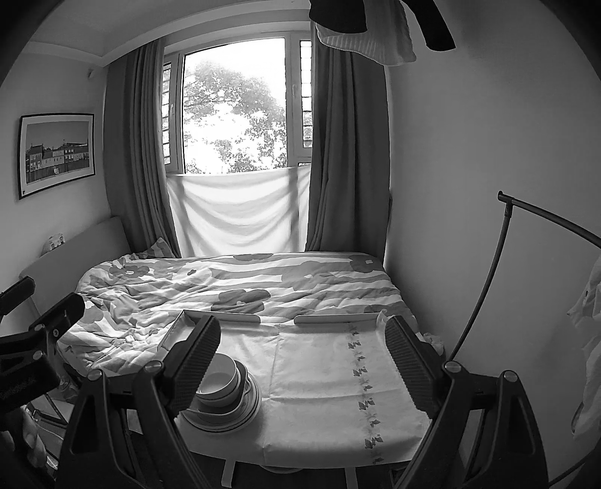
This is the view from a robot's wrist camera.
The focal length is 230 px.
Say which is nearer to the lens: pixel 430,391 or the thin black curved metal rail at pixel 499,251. Should be pixel 430,391.
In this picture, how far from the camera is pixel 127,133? Depth: 129.5 centimeters.
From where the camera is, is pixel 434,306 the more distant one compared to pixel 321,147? no
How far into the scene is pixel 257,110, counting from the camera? Close to 151.6 centimeters.
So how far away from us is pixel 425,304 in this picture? Close to 104.5 centimeters.
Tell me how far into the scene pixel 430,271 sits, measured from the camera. Approximately 100.7 centimeters.
